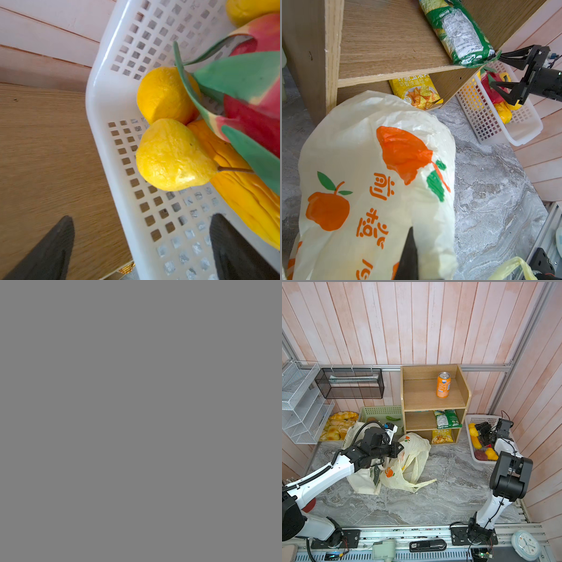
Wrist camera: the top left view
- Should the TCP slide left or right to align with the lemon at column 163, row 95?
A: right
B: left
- A
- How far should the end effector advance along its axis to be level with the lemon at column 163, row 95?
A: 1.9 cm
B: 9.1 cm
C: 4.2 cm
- B
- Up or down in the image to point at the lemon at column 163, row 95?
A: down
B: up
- B
